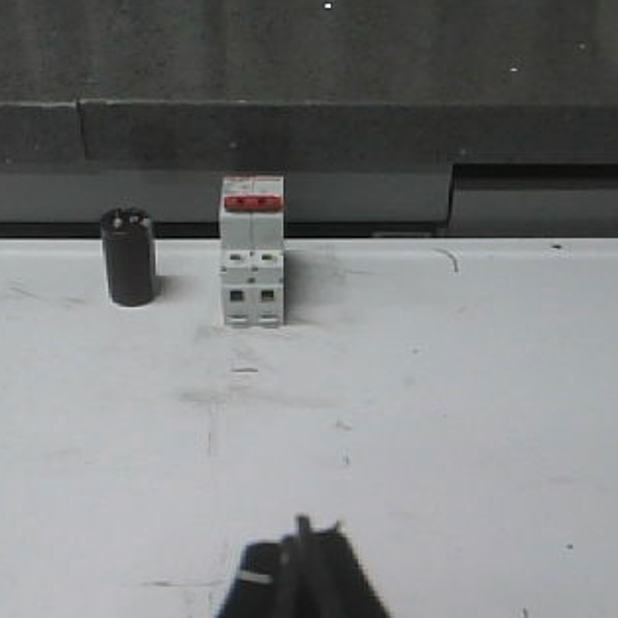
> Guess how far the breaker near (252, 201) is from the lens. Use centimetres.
52.5cm
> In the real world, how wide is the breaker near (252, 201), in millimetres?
34mm
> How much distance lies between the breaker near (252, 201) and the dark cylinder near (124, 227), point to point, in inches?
3.0in
